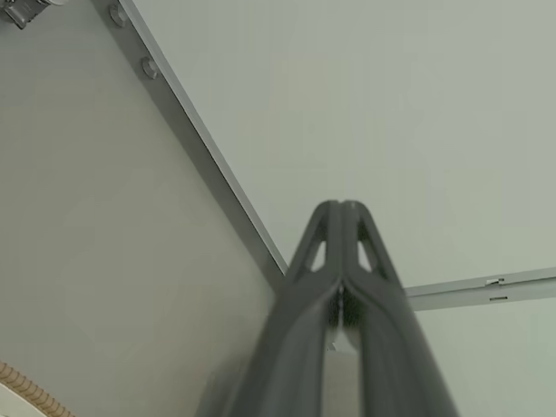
Quick one: depth of the spot at (468, 292) (meters)? Just the number.

0.837

Tell me the distance from the camera to the spot at (524, 349). In meters, please. Just the number.

0.875

How far is the spot at (32, 114) from me, looking through this camera (meters)? Just the number.

0.631

Along the viewing direction, how far away is the spot at (466, 181) (meters)? Just the number.

0.718

What is the distance between the camera and the spot at (425, 104) (meters)? Just the number.

0.670

Range to the spot at (75, 1) (meters)? Just the number.

0.749

What distance is the spot at (315, 189) from the camera at (meters)? Just the number.

0.805

How far is the spot at (75, 1) away from the spot at (315, 189) (meters)? Just the number.

0.498

